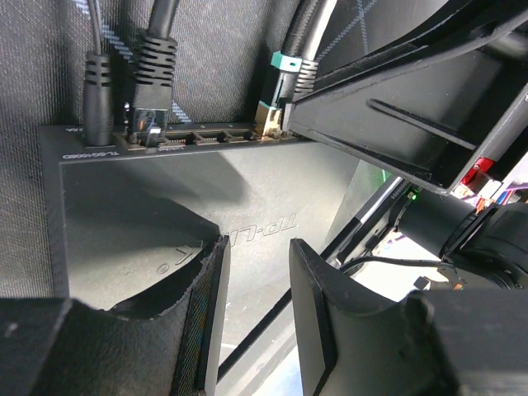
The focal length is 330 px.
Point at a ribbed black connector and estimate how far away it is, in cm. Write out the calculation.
Position in the image: (97, 115)
Endpoints: (98, 55), (98, 145)
Apparent span = 145 - 55 = 90 px
True span: about 2.6 cm
Depth = focal length * true span / apparent span = 330 * 2.6 / 90 = 9.5 cm
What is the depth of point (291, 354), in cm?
40.9
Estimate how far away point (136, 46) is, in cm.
10.6
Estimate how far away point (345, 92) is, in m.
0.136
